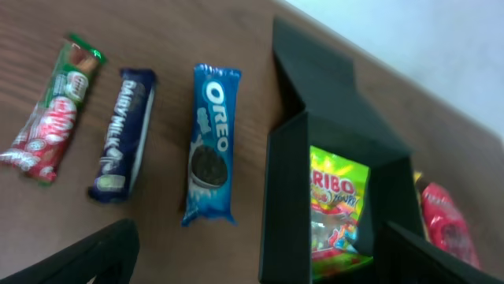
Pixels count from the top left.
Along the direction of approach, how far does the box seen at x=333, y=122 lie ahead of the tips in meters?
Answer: 0.22
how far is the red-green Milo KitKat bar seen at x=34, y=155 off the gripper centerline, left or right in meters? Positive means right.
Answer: -0.17
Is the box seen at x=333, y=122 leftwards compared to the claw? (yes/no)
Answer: no
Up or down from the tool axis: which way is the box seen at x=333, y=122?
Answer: down
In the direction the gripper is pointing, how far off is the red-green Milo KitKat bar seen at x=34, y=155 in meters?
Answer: 0.10
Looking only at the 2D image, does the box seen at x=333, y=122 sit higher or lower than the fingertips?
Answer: higher
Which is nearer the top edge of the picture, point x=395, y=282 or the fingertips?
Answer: the fingertips
